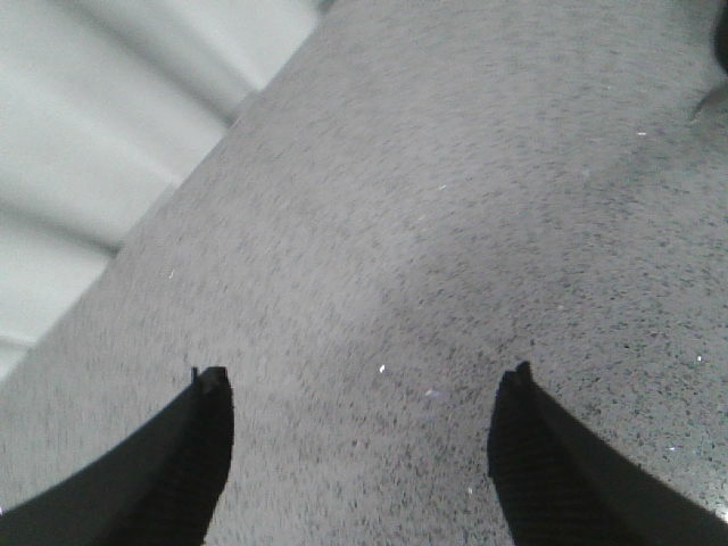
larger camera distance the spot at (9, 212) or the spot at (176, 512)	The spot at (9, 212).
farther target (the spot at (329, 246), the spot at (295, 38))	The spot at (295, 38).
depth at the spot at (65, 198)	45.2cm.
depth to the spot at (321, 341)	40.5cm.
the spot at (312, 226) distance to camera	44.0cm.
est. distance the spot at (65, 198) to the spot at (295, 38)	23.4cm.
